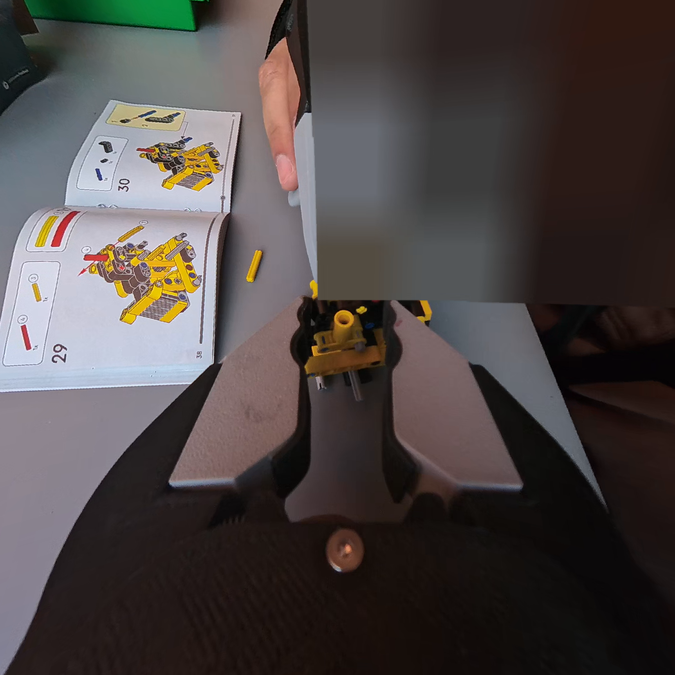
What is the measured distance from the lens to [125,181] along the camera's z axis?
8.42 inches

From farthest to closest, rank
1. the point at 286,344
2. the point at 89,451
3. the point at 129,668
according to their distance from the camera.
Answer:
the point at 89,451 > the point at 286,344 > the point at 129,668

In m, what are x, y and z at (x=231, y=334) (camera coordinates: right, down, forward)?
(-0.059, -0.002, 0.180)

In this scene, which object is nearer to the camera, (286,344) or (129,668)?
(129,668)

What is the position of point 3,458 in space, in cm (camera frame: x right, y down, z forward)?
(-14.4, 5.2, 14.4)

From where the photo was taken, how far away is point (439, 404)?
80 mm

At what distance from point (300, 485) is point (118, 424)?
9.1 centimetres

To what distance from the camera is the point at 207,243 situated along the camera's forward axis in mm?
182

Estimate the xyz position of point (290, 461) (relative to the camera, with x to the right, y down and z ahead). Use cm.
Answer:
(-1.0, 2.7, 7.1)

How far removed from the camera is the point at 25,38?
0.929 feet

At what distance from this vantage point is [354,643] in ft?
0.138

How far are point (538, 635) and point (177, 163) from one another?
0.285 m

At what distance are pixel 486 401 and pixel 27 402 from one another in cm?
19.8

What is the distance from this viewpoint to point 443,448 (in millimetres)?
70

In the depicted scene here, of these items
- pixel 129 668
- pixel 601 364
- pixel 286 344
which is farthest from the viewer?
pixel 601 364

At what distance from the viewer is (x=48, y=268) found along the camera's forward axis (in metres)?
0.169

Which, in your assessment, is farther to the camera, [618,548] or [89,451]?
[89,451]

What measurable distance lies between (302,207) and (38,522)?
17.0 centimetres

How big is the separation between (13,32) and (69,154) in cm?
10.1

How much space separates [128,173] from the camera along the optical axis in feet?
0.711

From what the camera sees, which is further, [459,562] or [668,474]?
[668,474]

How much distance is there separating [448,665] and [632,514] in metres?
0.182

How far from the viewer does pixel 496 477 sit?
2.51 inches
